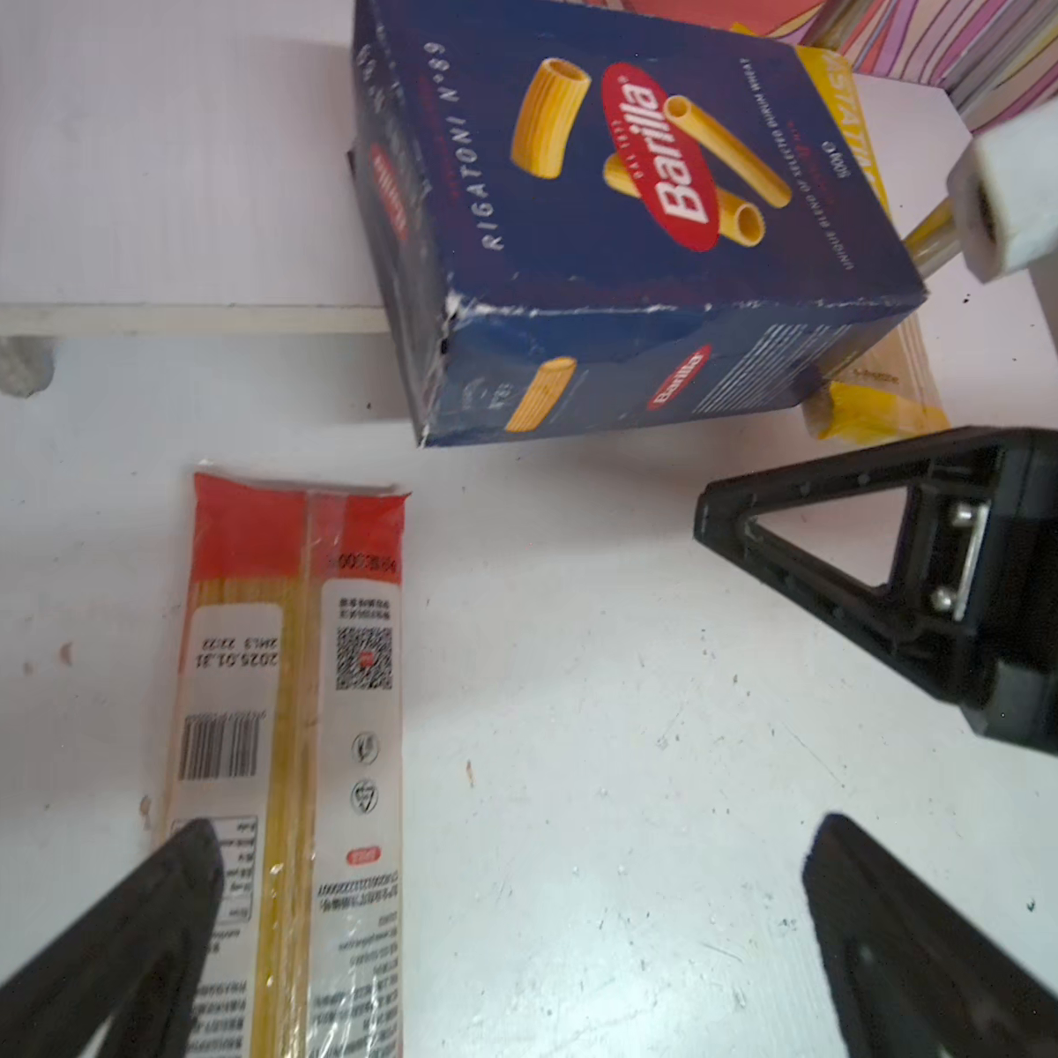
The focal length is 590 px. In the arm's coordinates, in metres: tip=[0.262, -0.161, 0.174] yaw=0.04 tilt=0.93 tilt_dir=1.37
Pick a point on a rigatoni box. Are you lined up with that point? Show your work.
Rigatoni box: pixel (637, 248)
Spot straight below the gripper: (386, 833)
Error right in the image ≈ 0.055 m
Error up in the image ≈ 0.167 m
Image right, in the arm's axes = (cos(yaw), sin(yaw)) = (cos(0.04), sin(0.04)) = (0.999, 0.040)
Image up, in the arm's axes = (-sin(yaw), cos(yaw)) = (-0.040, 0.999)
Move = error right · image right + error up · image up = 0.055 · (0.999, 0.040) + 0.167 · (-0.040, 0.999) = (0.048, 0.169) m
New position = tip + move = (0.262, -0.161) + (0.048, 0.169) = (0.310, 0.008) m
Distance to move = √(0.048² + 0.169²) = 0.176 m
Lined up (within 0.02 m)? 0.176 ≥ 0.02, so no
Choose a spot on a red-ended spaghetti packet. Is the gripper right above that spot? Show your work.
Red-ended spaghetti packet: pixel (284, 747)
Spot straight below the gripper: (386, 833)
Error right in the image ≈ -0.039 m
Error up in the image ≈ 0.027 m
Image right, in the arm's axes = (cos(yaw), sin(yaw)) = (cos(0.04), sin(0.04)) = (0.999, 0.040)
Image up, in the arm's axes = (-sin(yaw), cos(yaw)) = (-0.040, 0.999)
Move = error right · image right + error up · image up = -0.039 · (0.999, 0.040) + 0.027 · (-0.040, 0.999) = (-0.040, 0.025) m
New position = tip + move = (0.262, -0.161) + (-0.040, 0.025) = (0.222, -0.136) m
Distance to move = √((-0.040)² + 0.025²) = 0.047 m
Lined up (within 0.02 m)? 0.047 ≥ 0.02, so no
